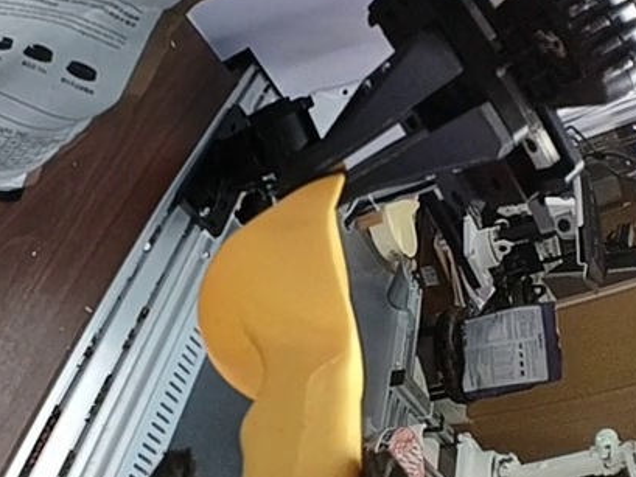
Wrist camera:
> So how far away from us is pixel (x=613, y=45) in this picture, in m?
About 0.094 meters
> Find the depth of pixel (x=555, y=92). (Unit: m)
About 0.175 meters
> How far from the camera would you say pixel (x=45, y=446) is, in m?
About 0.347 meters
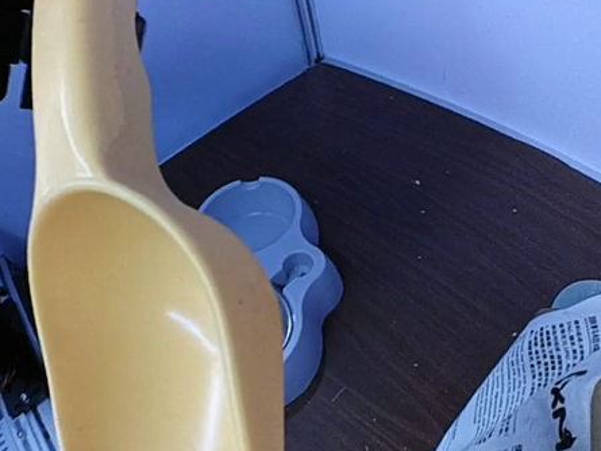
> So how far away from us is pixel (x=147, y=401) in this picture, in m?
About 0.103 meters
> Find the depth of pixel (x=6, y=363). (Unit: m)
About 0.492 meters
> How far from the camera would you say pixel (x=326, y=408) is, in m?
About 0.427 meters
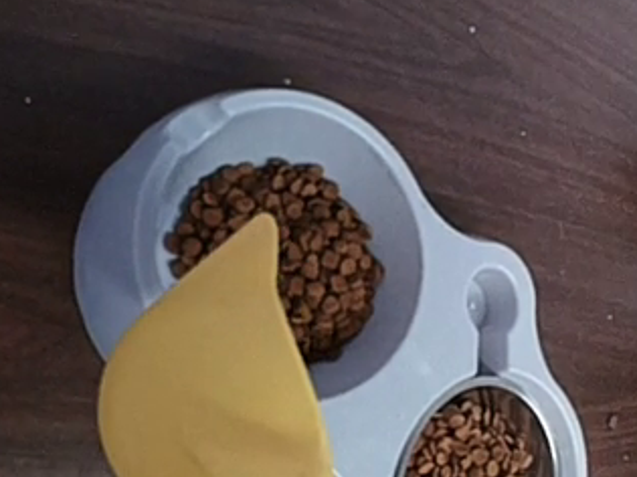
> So how far away from us is pixel (x=387, y=334) in this picture, in m?
About 0.297 meters
> Find the depth of pixel (x=567, y=455). (Unit: m)
About 0.332 meters
> How far from the camera would you say pixel (x=593, y=336) is, in m?
About 0.422 meters
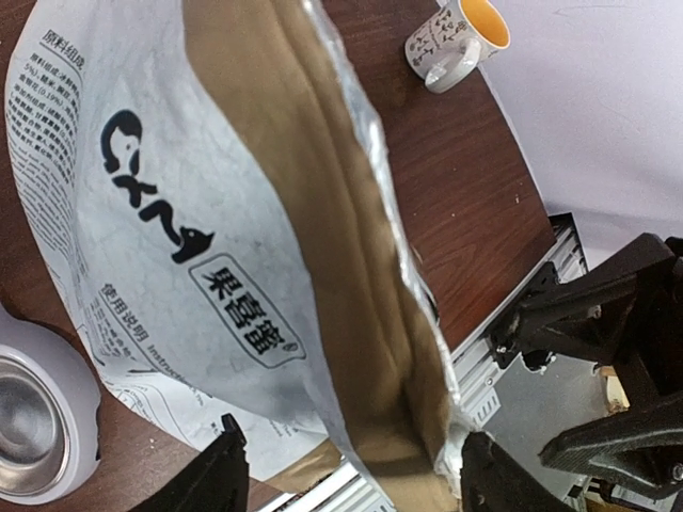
> So how far away from us is pixel (x=511, y=292) in this picture, in m?
About 0.484 meters
> Find the depth of pixel (x=481, y=92). (Unit: m)
About 0.494 meters
> How far from the camera would you say pixel (x=587, y=94) is, in m?
About 0.428 meters
